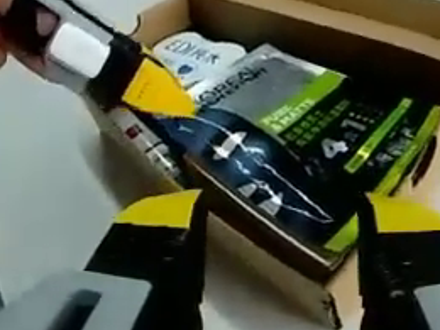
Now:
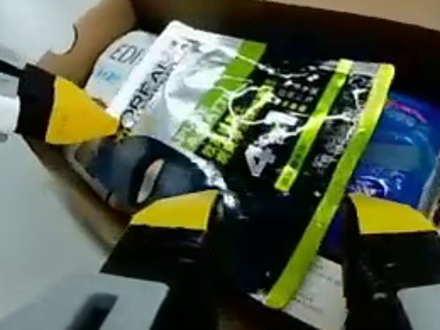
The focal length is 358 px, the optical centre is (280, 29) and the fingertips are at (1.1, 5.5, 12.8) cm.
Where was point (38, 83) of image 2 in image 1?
[128, 44]
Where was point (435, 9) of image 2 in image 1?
[437, 49]
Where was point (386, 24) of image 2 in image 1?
[392, 48]
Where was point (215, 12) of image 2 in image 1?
[264, 26]
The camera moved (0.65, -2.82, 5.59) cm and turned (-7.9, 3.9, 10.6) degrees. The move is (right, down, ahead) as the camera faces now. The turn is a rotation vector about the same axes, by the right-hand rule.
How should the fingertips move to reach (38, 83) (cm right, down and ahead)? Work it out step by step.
Match in image 1: (128, 44)
Lens distortion: too large to triangulate
Estimated depth ≈ 16.1 cm
Right of the camera ≈ -13.2 cm
Down from the camera ≈ 2.9 cm
Offset = (right, down, depth) - fingertips = (-13.2, 2.9, 16.1) - (1.1, 5.5, 12.8) = (-14.3, -2.6, 3.3) cm
Between the fingers? no
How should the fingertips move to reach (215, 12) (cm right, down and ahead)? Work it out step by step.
Match in image 1: (264, 26)
Lens distortion: small
Without the rotation = (264, 26) rotated by (7.9, -3.9, -10.6) degrees = (234, -18)
Disparity in y = -18 - 12 = -30 px
Pixels from centre = -18 - 29 = -47 px
Depth = (focal length * move down - pixels from centre * move ahead) / disparity = (358 * (-2.82) - (-47) * 5.59) / (-30) = (-1009.56 - (-262.73)) / (-30) = -746.83 / (-30) = 24.9 cm
Right of the camera = (x - centre x) * depth / focal length = (215 - 280) * 24.9 / 358 = -4.5 cm
Down from the camera = (y - centre y) * depth / focal length = (12 - 29) * 24.9 / 358 = -1.2 cm
Offset = (right, down, depth) - fingertips = (-4.5, -1.2, 24.9) - (1.1, 5.5, 12.8) = (-5.6, -6.7, 12.1) cm
Between the fingers? no
